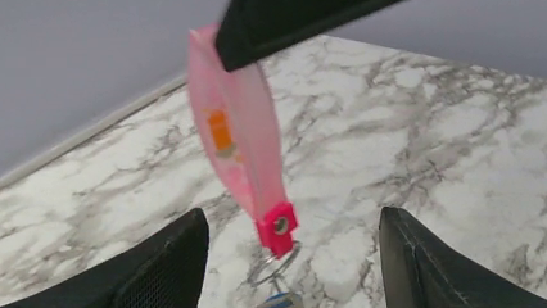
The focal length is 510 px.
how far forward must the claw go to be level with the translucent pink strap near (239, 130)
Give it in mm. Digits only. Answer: 41
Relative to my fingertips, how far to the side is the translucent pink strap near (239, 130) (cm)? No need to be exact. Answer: 2 left
